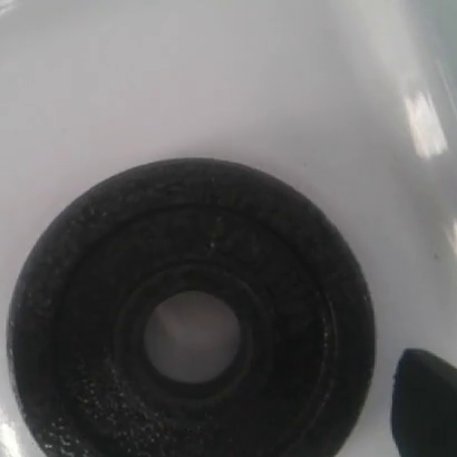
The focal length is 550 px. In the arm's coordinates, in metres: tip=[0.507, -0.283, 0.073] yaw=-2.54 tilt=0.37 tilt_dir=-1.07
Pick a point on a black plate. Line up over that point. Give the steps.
Black plate: pixel (192, 340)
Going straight down, the gripper lands at: (177, 361)
Gap right in the image ≈ 0.004 m
Gap up in the image ≈ 0.006 m
Image right, in the arm's axes = (cos(yaw), sin(yaw)) = (cos(-2.54), sin(-2.54)) = (-0.824, -0.566)
Image up, in the arm's axes = (-sin(yaw), cos(yaw)) = (0.566, -0.824)
Move = gap right × image right + gap up × image up = 0.004 × (-0.824, -0.566) + 0.006 × (0.566, -0.824) = (0.000, -0.007) m
New position = tip + move = (0.507, -0.283) + (0.000, -0.007) = (0.507, -0.290) m
Distance to move = √(0.000² + (-0.007)²) = 0.007 m
Lined up before moving (within 0.02 m)? 0.007 < 0.02, so yes
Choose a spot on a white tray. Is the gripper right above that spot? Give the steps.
White tray: pixel (45, 134)
Going straight down, the gripper lands at: (177, 361)
Gap right in the image ≈ -0.039 m
Gap up in the image ≈ 0.064 m
Image right, in the arm's axes = (cos(yaw), sin(yaw)) = (cos(-2.54), sin(-2.54)) = (-0.824, -0.566)
Image up, in the arm's axes = (-sin(yaw), cos(yaw)) = (0.566, -0.824)
Move = gap right × image right + gap up × image up = -0.039 × (-0.824, -0.566) + 0.064 × (0.566, -0.824) = (0.068, -0.031) m
New position = tip + move = (0.507, -0.283) + (0.068, -0.031) = (0.575, -0.314) m
Distance to move = √(0.068² + (-0.031)²) = 0.075 m
Lined up (within 0.02 m)? 0.075 ≥ 0.02, so no
